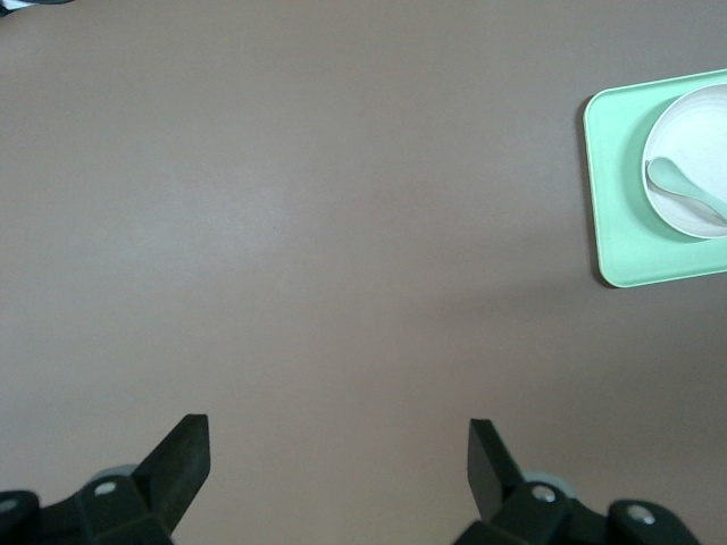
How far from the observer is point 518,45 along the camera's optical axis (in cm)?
57.4

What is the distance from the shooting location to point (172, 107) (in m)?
0.589

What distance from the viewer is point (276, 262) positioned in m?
0.609

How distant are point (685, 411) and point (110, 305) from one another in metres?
0.830

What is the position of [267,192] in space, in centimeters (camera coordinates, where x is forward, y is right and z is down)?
(59.9, -13.5, -11.6)

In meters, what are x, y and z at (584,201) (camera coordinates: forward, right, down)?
(0.594, 0.295, -0.103)

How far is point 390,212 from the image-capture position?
0.600m

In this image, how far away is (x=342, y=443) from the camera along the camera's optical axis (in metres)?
0.635

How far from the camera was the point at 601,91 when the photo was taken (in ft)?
1.869

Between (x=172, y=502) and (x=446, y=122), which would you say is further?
(x=446, y=122)

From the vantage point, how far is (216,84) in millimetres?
585

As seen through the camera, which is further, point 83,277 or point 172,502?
point 83,277

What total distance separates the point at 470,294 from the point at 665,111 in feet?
1.106

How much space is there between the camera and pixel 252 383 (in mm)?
628

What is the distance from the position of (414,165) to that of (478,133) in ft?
0.314

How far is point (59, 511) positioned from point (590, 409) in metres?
0.663

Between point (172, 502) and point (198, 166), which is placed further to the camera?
point (198, 166)

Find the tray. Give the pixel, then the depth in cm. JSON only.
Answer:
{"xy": [615, 227], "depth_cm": 59.3}
